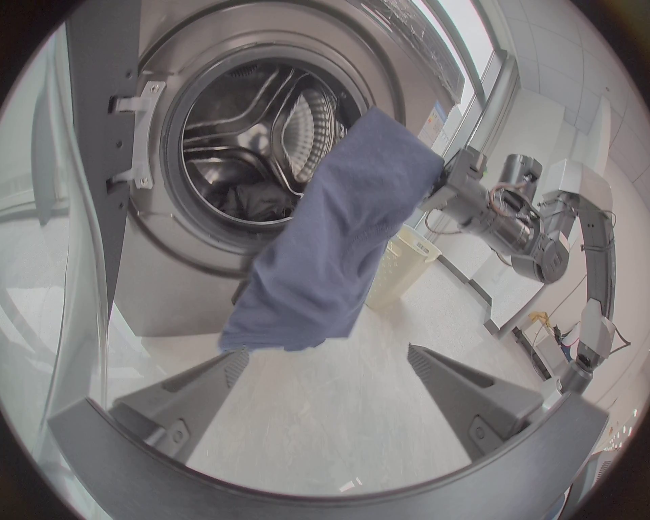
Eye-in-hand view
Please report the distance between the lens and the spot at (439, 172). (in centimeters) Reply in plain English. Looks like 14.3 centimetres.
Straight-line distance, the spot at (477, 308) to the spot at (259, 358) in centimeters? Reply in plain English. It's about 206.7 centimetres.
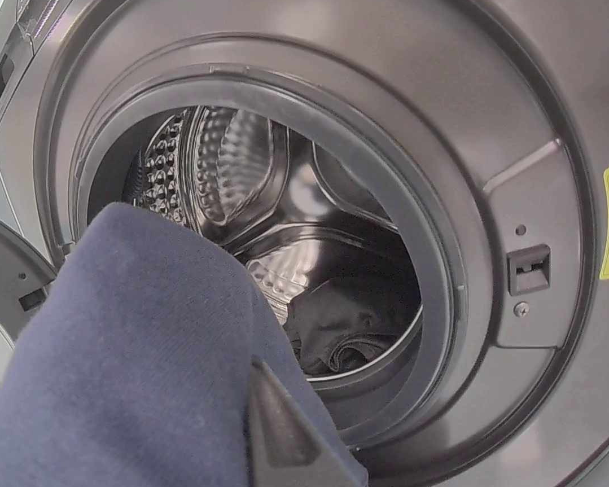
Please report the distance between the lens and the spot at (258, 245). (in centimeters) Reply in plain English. Looks like 52.4 centimetres.
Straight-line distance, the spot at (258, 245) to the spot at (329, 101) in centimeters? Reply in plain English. It's about 41.3 centimetres.
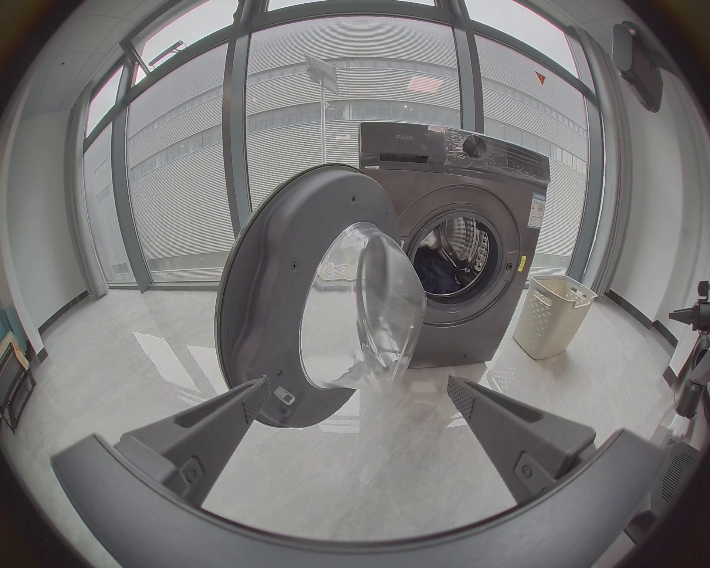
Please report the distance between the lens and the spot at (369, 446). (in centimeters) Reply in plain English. Looks like 47.0 centimetres.
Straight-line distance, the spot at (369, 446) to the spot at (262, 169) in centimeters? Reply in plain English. It's about 151.0 centimetres.
